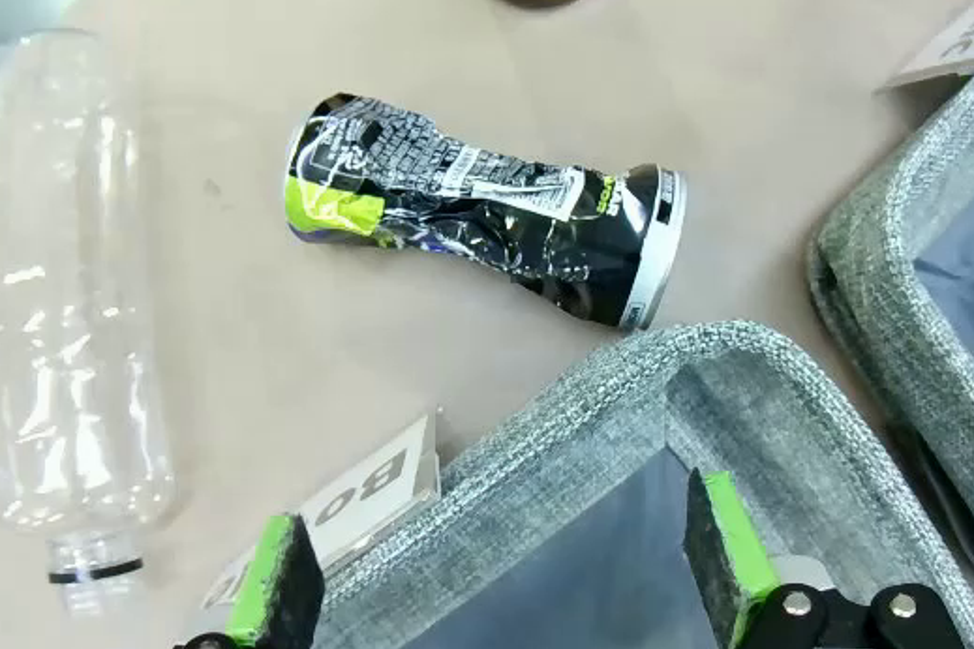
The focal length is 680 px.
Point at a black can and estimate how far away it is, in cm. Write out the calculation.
Position in the image: (485, 209)
Edges: (288, 165), (673, 256)
Apparent size = sqrt((673 - 288)**2 + (256 - 165)**2) = 396 px
Real size ~ 12.4 cm
Depth = focal length * real size / apparent size = 680 * 12.4 / 396 = 21.3 cm
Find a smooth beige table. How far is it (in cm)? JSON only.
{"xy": [243, 96], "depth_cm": 27.6}
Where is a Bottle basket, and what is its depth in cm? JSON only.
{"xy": [654, 379], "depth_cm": 17.3}
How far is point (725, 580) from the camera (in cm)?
10.7
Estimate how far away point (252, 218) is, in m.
0.27
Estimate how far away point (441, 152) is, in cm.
21.5
